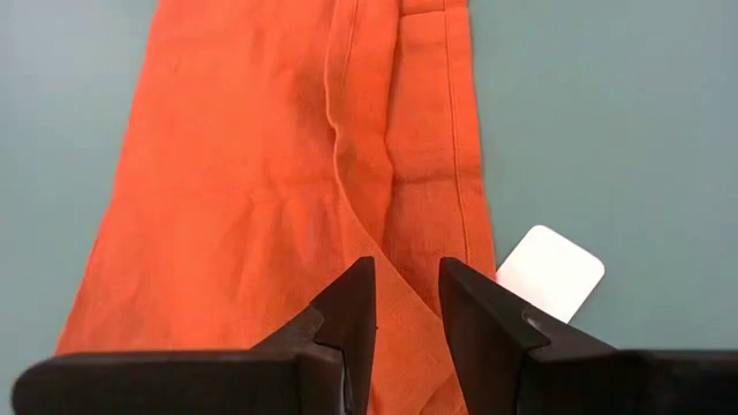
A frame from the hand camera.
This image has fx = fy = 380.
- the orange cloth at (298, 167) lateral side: left
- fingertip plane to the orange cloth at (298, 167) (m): 0.11
